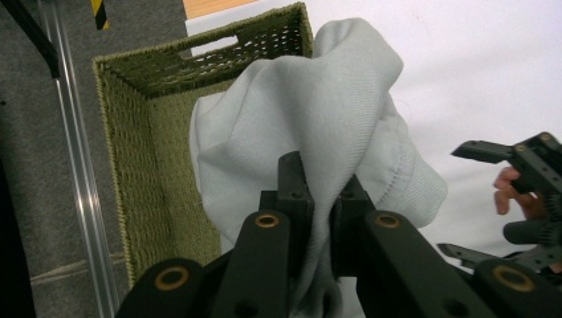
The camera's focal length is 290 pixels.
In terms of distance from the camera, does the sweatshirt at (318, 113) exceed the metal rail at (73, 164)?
no

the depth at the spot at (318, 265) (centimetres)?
It's about 8.6 centimetres away.

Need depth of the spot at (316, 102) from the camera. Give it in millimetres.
Its depth is about 87 millimetres.

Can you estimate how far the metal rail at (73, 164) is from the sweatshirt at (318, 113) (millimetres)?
Somewhere around 1317 millimetres.

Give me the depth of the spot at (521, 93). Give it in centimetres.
About 41.8 centimetres.

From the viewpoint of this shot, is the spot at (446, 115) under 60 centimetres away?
yes

